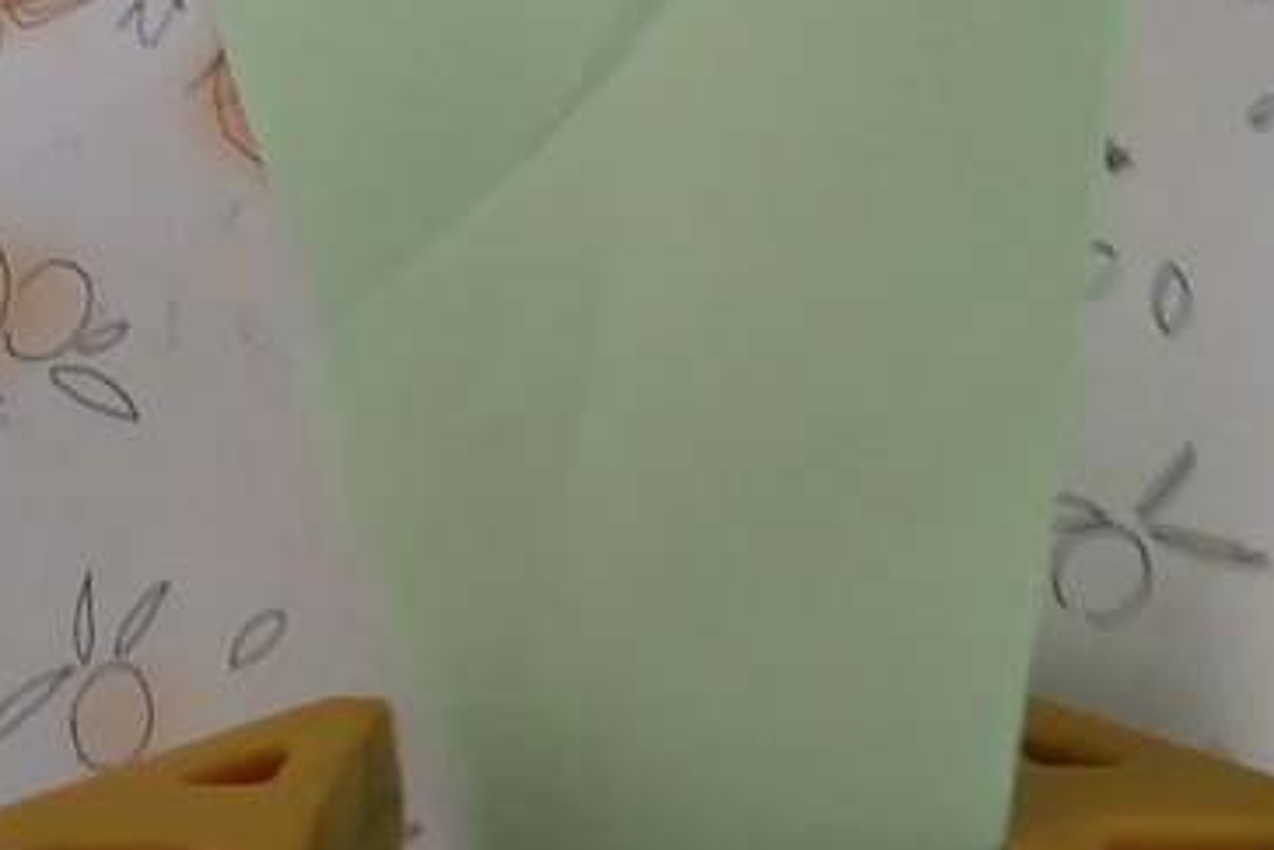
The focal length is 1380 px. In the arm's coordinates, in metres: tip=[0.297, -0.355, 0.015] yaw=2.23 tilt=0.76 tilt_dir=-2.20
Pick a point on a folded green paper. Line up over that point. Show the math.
Folded green paper: at (708, 281)
Spot straight below the gripper: (650, 758)
Offset right in the picture ≈ 0.007 m
Offset up in the picture ≈ 0.030 m
Picture right, in the arm's axes = (cos(yaw), sin(yaw)) = (cos(2.23), sin(2.23)) = (-0.612, 0.790)
Picture up, in the arm's axes = (-sin(yaw), cos(yaw)) = (-0.790, -0.612)
Move = offset right × picture right + offset up × picture up = 0.007 × (-0.612, 0.790) + 0.030 × (-0.790, -0.612) = (-0.028, -0.013) m
New position = tip + move = (0.297, -0.355) + (-0.028, -0.013) = (0.269, -0.368) m
Length of the move = √((-0.028)² + (-0.013)²) = 0.031 m
Lined up already (within 0.02 m)? 0.031 ≥ 0.02, so no
